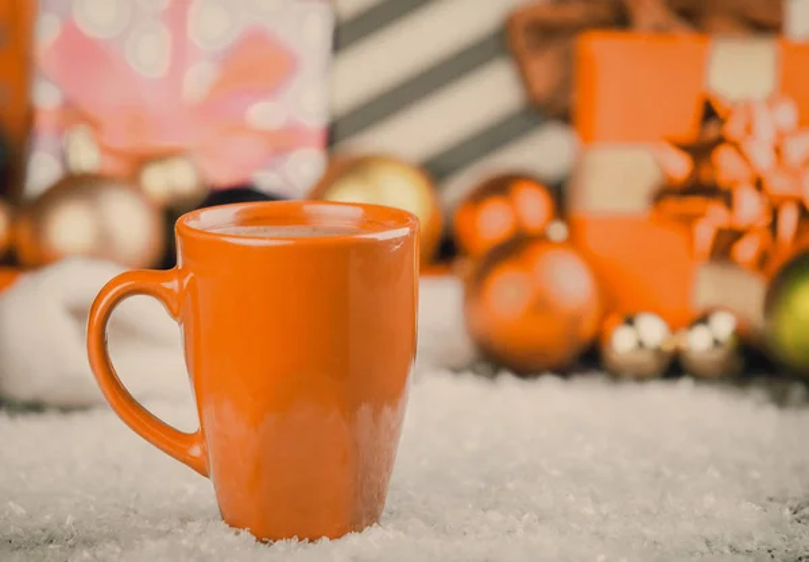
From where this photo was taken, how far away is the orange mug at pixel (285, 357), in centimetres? Approximately 38.7 cm
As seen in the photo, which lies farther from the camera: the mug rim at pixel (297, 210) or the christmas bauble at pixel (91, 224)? The christmas bauble
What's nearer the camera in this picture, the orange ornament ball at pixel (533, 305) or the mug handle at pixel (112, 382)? The mug handle
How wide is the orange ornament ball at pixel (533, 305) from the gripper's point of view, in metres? Approximately 0.062 m
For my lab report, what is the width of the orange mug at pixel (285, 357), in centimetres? Approximately 9.8 cm
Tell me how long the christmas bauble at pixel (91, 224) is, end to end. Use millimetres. Approximately 80 mm
